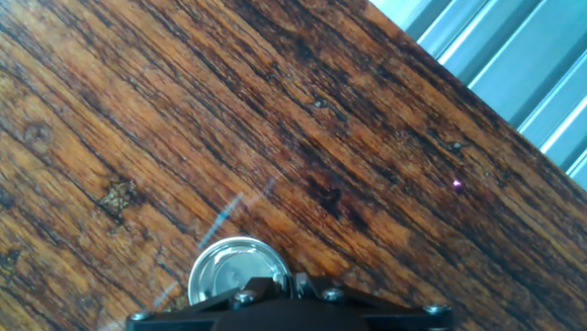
| real distance the point at (301,217) to the point at (586,304) | 7.2 in |
| the point at (124,266) to the point at (284,4) dist | 7.5 in |
| the point at (301,217) range from camera | 11.2 in |
| the point at (586,304) depth from viewpoint | 11.1 in |
| the point at (124,266) observed depth | 11.4 in |
| distance from camera to the point at (555,270) | 11.1 in |
| depth to the point at (17,95) | 11.2 in |
